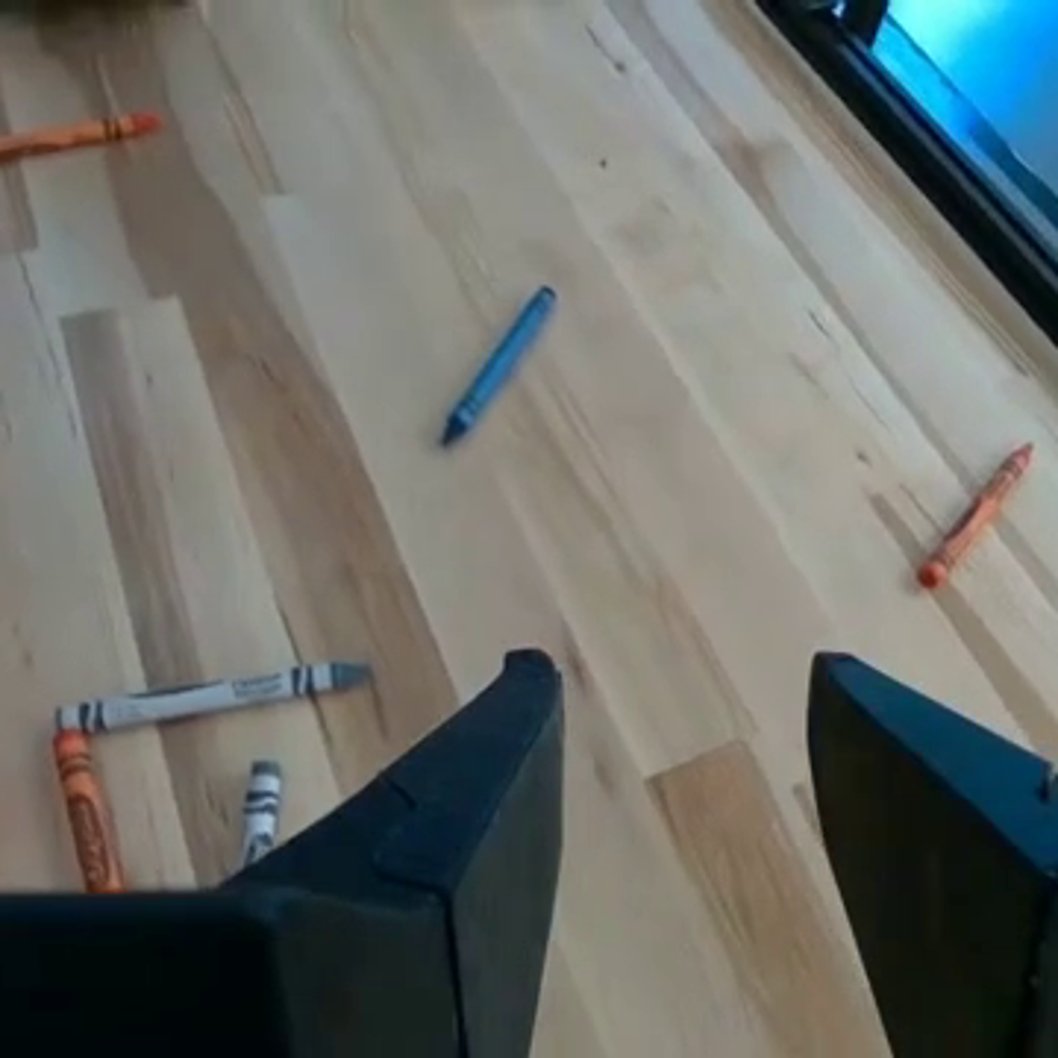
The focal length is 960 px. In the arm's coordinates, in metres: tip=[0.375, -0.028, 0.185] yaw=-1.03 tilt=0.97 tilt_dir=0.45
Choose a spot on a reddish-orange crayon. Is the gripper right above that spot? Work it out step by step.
Reddish-orange crayon: pixel (983, 512)
Spot straight below the gripper: (563, 982)
Gap right in the picture ≈ 0.161 m
Gap up in the picture ≈ 0.174 m
Picture right, in the arm's axes = (cos(yaw), sin(yaw)) = (cos(-1.03), sin(-1.03)) = (0.515, -0.857)
Picture up, in the arm's axes = (-sin(yaw), cos(yaw)) = (0.857, 0.515)
Move = gap right × picture right + gap up × picture up = 0.161 × (0.515, -0.857) + 0.174 × (0.857, 0.515) = (0.232, -0.048) m
Target = tip + move = (0.375, -0.028) + (0.232, -0.048) = (0.607, -0.076) m
Length of the move = √(0.232² + (-0.048)²) = 0.237 m
Lined up (within 0.02 m)? 0.237 ≥ 0.02, so no
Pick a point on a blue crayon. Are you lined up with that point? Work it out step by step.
Blue crayon: pixel (518, 339)
Spot straight below the gripper: (563, 982)
Gap right in the picture ≈ -0.027 m
Gap up in the picture ≈ 0.241 m
Picture right, in the arm's axes = (cos(yaw), sin(yaw)) = (cos(-1.03), sin(-1.03)) = (0.515, -0.857)
Picture up, in the arm's axes = (-sin(yaw), cos(yaw)) = (0.857, 0.515)
Move = gap right × picture right + gap up × picture up = -0.027 × (0.515, -0.857) + 0.241 × (0.857, 0.515) = (0.193, 0.147) m
Target = tip + move = (0.375, -0.028) + (0.193, 0.147) = (0.568, 0.119) m
Length of the move = √(0.193² + 0.147²) = 0.243 m
Lined up (within 0.02 m)? 0.243 ≥ 0.02, so no
